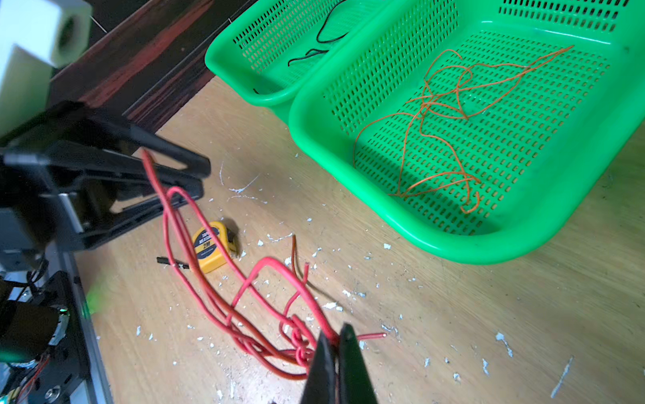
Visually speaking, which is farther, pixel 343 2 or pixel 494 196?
pixel 343 2

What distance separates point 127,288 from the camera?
0.41m

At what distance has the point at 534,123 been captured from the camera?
281 mm

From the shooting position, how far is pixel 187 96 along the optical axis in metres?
0.68

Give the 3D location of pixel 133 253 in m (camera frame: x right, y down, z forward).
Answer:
(-0.291, 0.073, 0.435)

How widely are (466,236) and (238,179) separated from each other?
0.34 m

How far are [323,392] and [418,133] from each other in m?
0.31

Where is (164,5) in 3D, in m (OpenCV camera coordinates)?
(-0.336, -0.393, 0.566)

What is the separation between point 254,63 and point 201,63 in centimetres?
24.4

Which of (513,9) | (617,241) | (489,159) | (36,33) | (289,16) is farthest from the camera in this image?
(289,16)

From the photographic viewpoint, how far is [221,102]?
55.5cm

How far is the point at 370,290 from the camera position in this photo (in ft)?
0.90

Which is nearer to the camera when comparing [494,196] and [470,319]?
[470,319]

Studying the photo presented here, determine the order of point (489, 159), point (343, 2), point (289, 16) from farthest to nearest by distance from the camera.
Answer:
point (343, 2) > point (289, 16) > point (489, 159)

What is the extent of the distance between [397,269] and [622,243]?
18.4 centimetres

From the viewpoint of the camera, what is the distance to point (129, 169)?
17.7 cm

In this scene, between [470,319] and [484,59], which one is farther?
[484,59]

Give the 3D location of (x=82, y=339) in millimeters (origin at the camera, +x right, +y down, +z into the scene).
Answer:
(-321, 171, 388)

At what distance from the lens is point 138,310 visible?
37.9cm

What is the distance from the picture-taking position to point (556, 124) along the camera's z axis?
10.61 inches

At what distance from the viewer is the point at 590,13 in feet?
0.93

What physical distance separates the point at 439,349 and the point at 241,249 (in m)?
0.25

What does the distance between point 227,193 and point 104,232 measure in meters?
0.23
